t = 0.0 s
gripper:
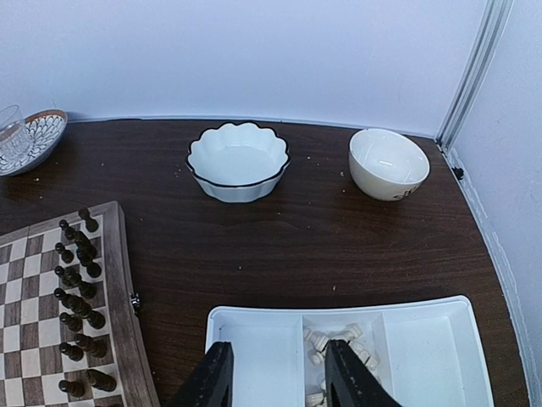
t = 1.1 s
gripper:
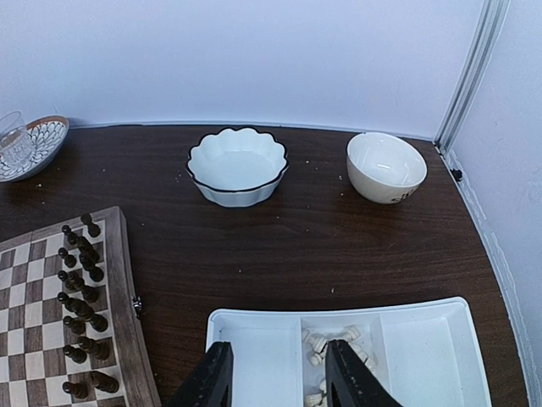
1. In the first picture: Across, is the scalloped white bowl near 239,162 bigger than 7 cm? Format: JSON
{"estimate": true}
